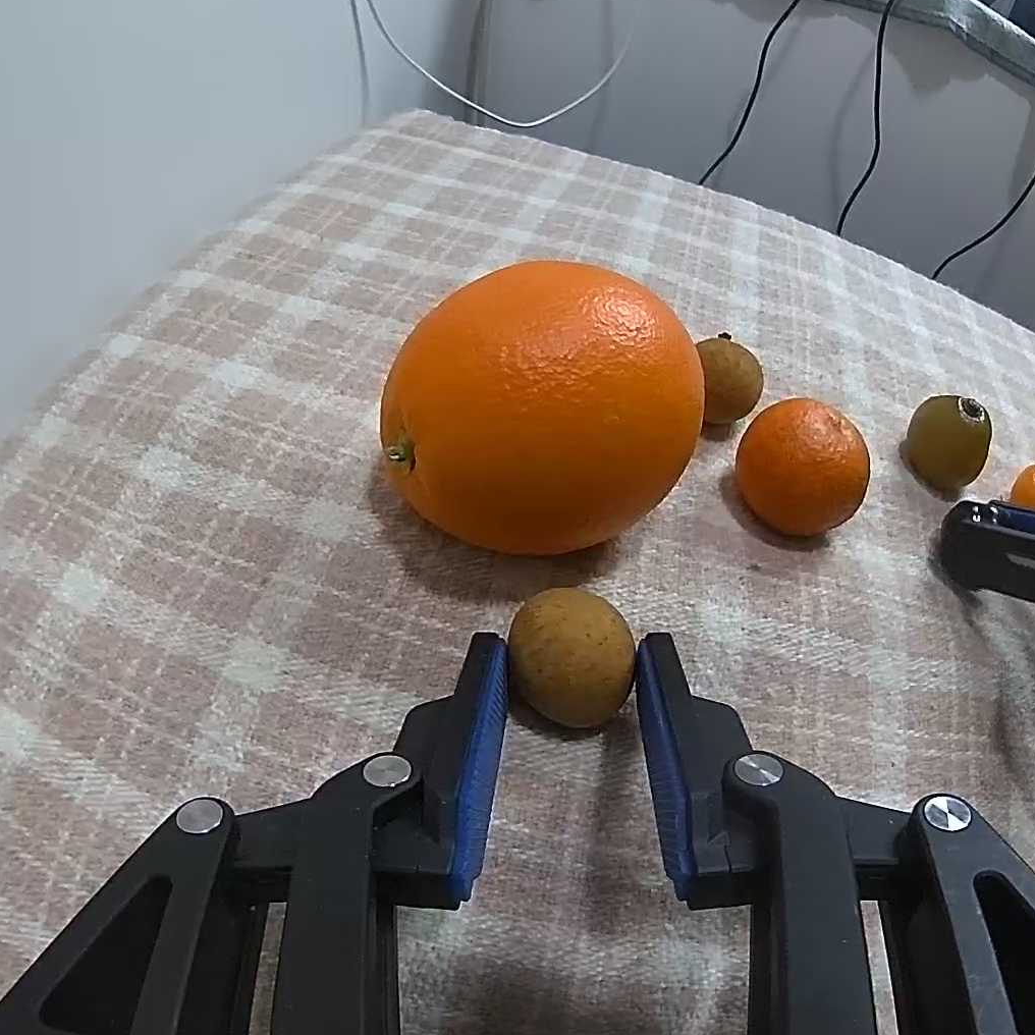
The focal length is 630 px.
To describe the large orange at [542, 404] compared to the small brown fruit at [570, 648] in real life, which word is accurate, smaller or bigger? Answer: Bigger.
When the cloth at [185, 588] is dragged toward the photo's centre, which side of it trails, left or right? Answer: Left.
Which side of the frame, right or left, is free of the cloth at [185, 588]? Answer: Right.
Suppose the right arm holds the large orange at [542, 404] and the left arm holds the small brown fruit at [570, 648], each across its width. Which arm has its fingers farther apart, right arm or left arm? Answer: Right arm.
